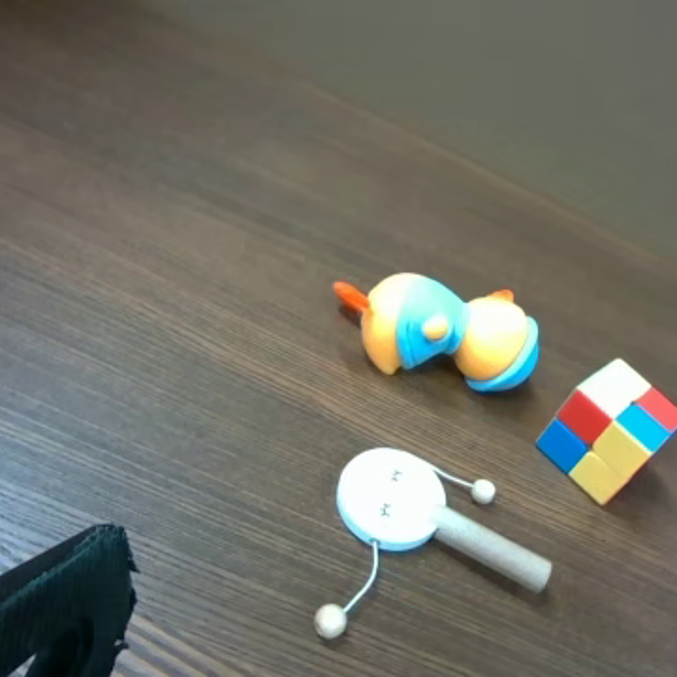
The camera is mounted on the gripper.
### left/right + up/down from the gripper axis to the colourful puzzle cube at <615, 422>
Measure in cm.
right 9.7; down 10.2

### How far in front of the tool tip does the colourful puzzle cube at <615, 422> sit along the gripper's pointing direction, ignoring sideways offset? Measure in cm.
19.0

